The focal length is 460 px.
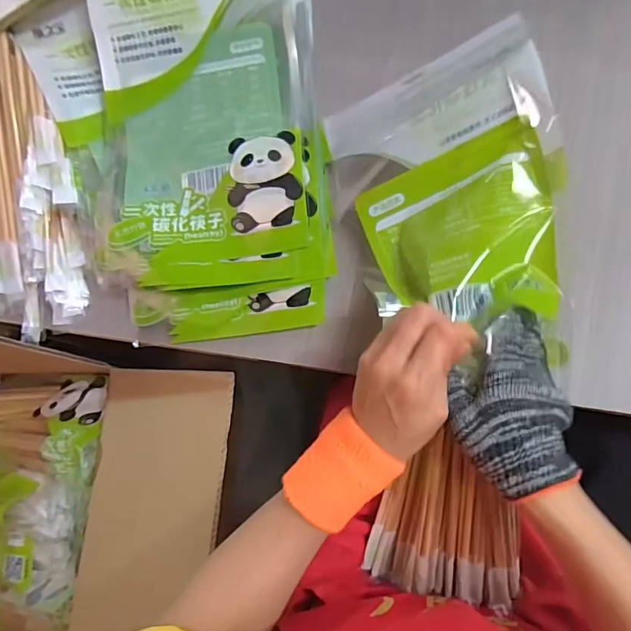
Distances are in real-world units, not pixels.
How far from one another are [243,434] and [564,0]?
777mm

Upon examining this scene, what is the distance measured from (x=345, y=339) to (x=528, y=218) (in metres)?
0.184

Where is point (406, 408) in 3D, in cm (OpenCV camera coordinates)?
(6.0, 6.1, 28.8)

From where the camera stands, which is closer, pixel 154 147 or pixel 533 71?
pixel 533 71

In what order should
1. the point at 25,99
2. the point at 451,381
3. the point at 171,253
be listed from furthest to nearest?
the point at 25,99 > the point at 171,253 > the point at 451,381

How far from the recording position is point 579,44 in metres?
0.438

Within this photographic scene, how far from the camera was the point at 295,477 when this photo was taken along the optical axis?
32.8 cm

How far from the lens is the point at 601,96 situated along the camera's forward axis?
1.398ft

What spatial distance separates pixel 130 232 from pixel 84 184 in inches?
2.86

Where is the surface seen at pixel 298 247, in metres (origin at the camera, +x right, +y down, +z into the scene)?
(-0.012, -0.060, 0.445)

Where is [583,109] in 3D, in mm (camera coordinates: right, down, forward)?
(250, -187, 429)

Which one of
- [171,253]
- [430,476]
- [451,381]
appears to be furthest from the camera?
[171,253]

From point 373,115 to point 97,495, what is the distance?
19.56 inches

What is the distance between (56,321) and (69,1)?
341 mm

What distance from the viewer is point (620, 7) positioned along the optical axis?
1.460ft

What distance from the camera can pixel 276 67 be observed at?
49.0 centimetres

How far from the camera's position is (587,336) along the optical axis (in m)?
0.378

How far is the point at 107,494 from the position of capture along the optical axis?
0.538 m

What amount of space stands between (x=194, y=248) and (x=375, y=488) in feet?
0.925

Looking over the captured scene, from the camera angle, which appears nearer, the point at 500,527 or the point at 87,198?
the point at 500,527

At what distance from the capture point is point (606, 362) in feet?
1.213

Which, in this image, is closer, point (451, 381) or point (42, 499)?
point (451, 381)

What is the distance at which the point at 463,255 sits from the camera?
353mm
